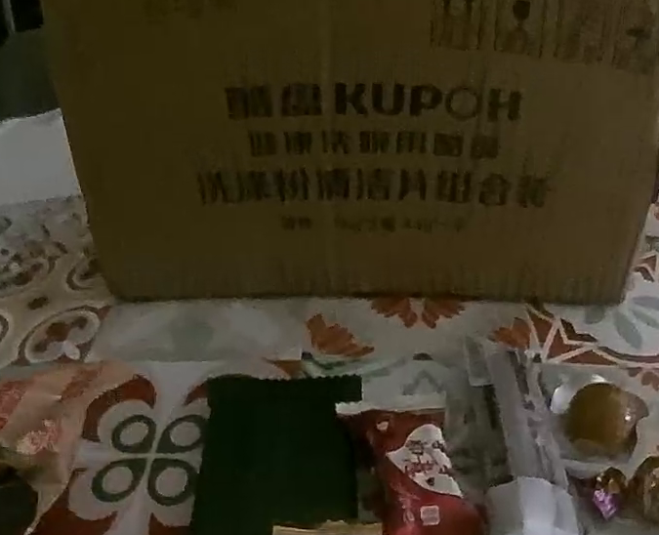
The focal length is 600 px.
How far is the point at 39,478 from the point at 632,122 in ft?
0.731

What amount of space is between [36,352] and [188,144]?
0.365 feet

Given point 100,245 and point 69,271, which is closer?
point 100,245

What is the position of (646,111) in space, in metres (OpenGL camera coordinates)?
(0.114, 0.065, -0.197)

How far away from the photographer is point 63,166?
0.462 meters

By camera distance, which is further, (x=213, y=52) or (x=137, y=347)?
(x=137, y=347)

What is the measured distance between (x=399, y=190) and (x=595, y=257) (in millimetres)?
86

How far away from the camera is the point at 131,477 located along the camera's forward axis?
0.177 metres

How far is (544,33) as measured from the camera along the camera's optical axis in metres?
0.189

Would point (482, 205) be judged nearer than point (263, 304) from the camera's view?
Yes

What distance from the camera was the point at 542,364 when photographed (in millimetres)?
218

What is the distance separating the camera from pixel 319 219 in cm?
23.7

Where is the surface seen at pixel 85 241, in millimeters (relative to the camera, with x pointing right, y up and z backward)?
(-140, 21, -332)

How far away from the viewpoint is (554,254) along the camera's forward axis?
0.237 m

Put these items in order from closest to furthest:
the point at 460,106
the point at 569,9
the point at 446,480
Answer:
the point at 446,480, the point at 569,9, the point at 460,106

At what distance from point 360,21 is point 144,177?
0.100 m

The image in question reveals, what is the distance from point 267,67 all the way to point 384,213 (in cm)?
7.2

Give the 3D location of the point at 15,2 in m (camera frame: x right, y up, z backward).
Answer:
(-0.831, 0.795, -1.393)

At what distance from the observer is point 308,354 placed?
0.227m

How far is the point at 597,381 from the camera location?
0.674ft

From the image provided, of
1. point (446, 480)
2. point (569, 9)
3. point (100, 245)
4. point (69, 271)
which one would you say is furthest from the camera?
point (69, 271)

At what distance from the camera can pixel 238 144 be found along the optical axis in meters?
0.221

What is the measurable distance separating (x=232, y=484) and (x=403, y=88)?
0.468ft
